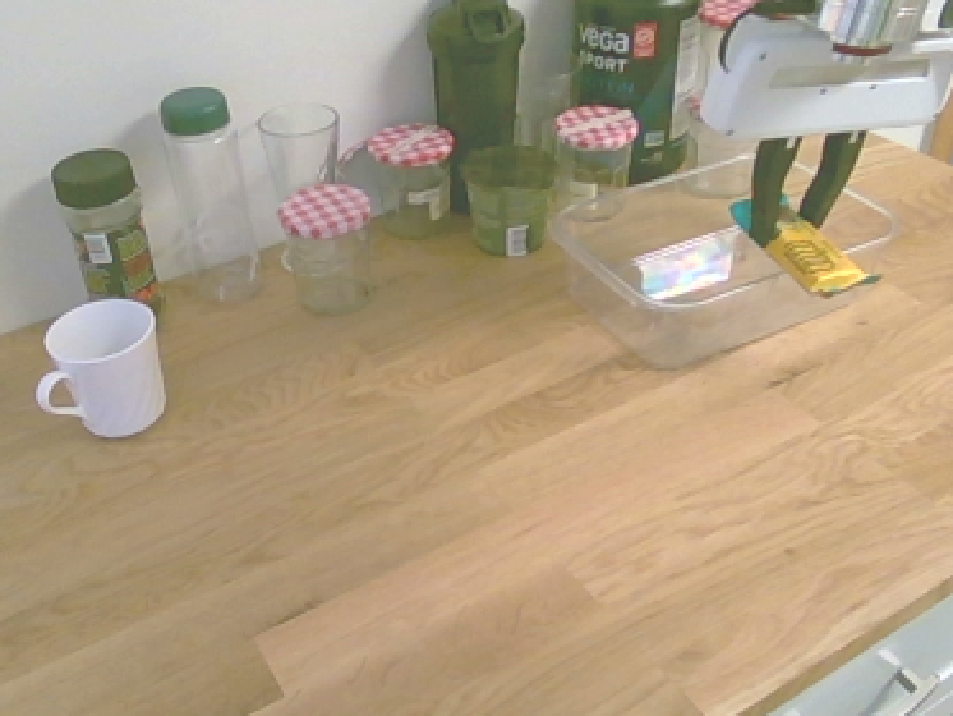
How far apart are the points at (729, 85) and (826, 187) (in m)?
0.15
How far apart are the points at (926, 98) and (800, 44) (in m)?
0.13
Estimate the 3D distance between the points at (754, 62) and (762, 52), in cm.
0.8
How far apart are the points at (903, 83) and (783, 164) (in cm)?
9.9
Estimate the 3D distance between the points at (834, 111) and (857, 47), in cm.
5.1
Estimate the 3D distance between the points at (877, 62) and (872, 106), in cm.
3.2
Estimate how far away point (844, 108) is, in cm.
72.3
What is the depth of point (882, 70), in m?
0.72
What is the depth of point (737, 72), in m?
0.68
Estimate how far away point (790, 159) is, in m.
0.74
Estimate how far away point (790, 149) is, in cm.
73.9
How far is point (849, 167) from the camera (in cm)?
76.8
